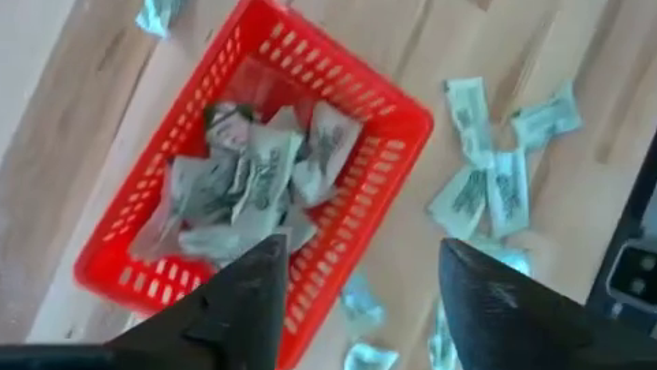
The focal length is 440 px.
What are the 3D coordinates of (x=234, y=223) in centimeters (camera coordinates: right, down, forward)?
(-5.0, 2.0, 23.6)

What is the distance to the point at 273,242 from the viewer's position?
0.330 feet

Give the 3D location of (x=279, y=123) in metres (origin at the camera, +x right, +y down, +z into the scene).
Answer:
(-0.028, -0.035, 0.251)

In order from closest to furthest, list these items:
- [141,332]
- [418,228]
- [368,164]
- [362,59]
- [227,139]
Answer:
[141,332] < [227,139] < [368,164] < [362,59] < [418,228]

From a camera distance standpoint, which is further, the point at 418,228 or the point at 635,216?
the point at 635,216

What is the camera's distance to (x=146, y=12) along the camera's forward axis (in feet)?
0.76

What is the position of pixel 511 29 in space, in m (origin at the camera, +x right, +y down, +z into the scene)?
(0.127, -0.108, 0.305)

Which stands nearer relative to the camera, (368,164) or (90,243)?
(90,243)

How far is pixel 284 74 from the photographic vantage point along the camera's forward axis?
0.26 metres

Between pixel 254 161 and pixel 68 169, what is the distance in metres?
0.10

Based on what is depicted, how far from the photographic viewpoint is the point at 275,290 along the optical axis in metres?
0.09

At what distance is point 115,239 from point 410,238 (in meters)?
0.18

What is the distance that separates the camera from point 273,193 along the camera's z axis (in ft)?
0.78

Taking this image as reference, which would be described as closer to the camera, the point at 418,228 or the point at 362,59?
the point at 362,59

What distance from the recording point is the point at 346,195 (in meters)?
0.26

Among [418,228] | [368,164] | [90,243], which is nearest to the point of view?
[90,243]

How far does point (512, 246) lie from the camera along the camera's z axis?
318mm

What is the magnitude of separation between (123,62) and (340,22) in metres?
0.13

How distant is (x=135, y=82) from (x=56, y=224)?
87 millimetres

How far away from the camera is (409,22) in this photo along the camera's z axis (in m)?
0.28

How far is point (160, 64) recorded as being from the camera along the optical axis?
0.794ft

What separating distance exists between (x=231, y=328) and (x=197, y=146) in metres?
0.19

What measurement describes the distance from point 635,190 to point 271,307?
372 millimetres
